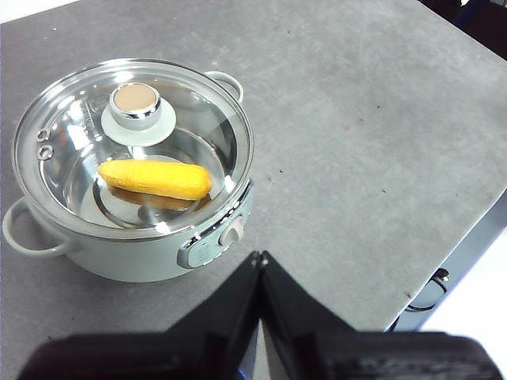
Compute the position of the corn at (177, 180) relative to the camera in inches. Axis convention: x right, y down, z forward.
[-3.9, -0.5, 16.8]
In the camera's frame, with x right, y down, z forward, what is the (x, y, z) position of the lid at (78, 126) in inches?
[-8.2, -2.9, 16.4]
